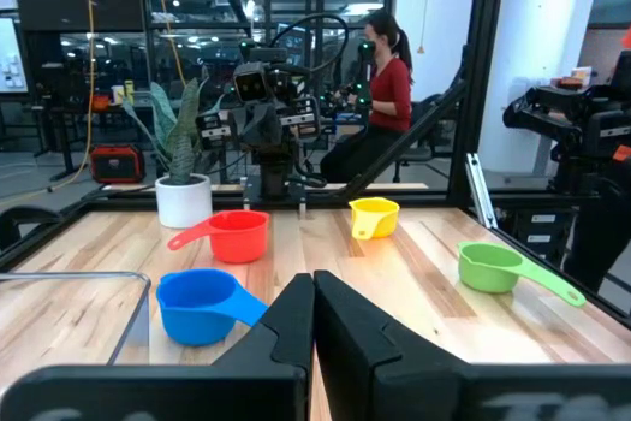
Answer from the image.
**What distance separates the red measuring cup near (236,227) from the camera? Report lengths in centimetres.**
I'd say 57.9 centimetres.

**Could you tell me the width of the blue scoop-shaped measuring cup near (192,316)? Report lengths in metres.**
Somewhere near 0.086 metres.

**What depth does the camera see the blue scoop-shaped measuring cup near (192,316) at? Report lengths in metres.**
Roughly 0.357 metres from the viewpoint.

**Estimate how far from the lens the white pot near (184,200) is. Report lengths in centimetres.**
It's roughly 65.4 centimetres from the lens.

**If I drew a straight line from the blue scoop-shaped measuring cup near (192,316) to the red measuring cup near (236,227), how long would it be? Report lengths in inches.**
roughly 9.3 inches

